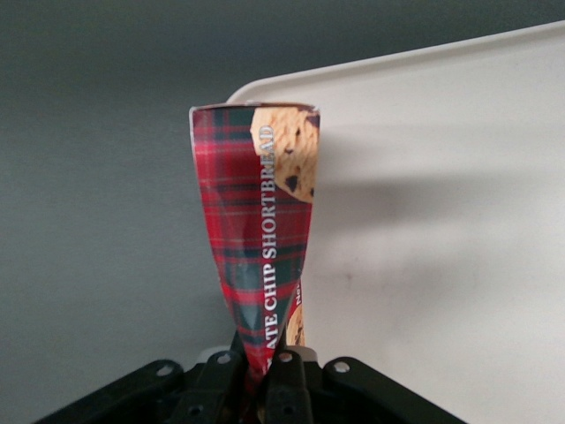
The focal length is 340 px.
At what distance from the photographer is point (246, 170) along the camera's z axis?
106 millimetres

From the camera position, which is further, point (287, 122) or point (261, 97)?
point (261, 97)

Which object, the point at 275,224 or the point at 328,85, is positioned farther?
the point at 328,85

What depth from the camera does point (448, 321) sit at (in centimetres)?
22.3

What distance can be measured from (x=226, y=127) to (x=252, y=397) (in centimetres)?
9.0

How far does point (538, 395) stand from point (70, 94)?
0.369 metres

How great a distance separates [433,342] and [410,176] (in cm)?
11.1

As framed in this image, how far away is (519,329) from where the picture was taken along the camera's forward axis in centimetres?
22.0

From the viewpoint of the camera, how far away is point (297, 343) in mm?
151

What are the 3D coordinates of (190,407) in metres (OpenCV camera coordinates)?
(-0.024, 0.048, 0.086)

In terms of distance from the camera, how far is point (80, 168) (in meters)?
0.235

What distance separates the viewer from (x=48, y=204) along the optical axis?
0.240 metres

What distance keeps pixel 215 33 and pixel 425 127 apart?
0.144m

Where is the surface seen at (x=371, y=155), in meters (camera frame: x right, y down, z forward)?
(0.054, -0.039, 0.215)

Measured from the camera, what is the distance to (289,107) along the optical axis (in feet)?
0.350

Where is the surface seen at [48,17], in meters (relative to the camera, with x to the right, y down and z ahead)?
(-0.155, -0.131, 0.224)

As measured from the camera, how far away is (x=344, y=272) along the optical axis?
0.225 meters

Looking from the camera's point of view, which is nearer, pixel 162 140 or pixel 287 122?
pixel 287 122

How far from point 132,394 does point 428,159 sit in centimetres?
19.5

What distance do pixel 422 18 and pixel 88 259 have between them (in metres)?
0.270

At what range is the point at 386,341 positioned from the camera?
22.9cm
